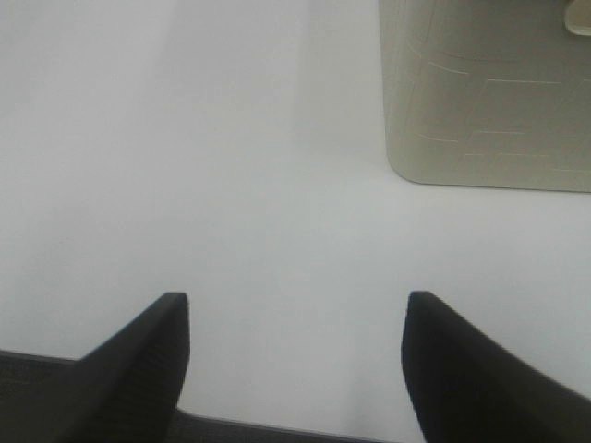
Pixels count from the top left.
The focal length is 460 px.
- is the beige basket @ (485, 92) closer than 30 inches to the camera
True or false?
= true
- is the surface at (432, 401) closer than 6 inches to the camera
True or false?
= true
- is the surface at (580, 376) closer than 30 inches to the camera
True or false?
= true
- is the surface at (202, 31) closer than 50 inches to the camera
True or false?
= true
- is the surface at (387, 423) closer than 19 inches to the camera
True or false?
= true
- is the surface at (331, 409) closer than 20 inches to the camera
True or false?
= true
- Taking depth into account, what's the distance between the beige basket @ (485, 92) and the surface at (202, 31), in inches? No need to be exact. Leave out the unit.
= 13
